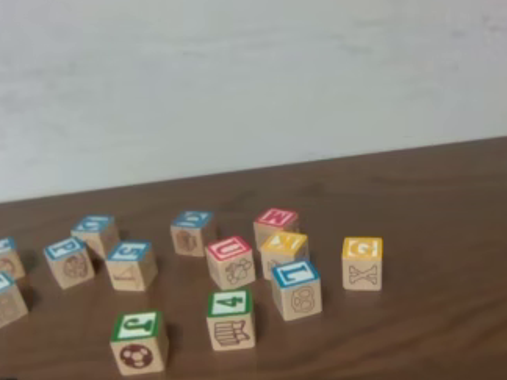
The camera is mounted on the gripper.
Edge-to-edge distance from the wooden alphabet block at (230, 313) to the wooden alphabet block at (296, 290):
2.1 cm
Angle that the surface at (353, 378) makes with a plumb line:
90 degrees
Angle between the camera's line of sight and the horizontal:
25 degrees
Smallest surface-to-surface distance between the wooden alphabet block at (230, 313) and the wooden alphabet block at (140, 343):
2.9 cm
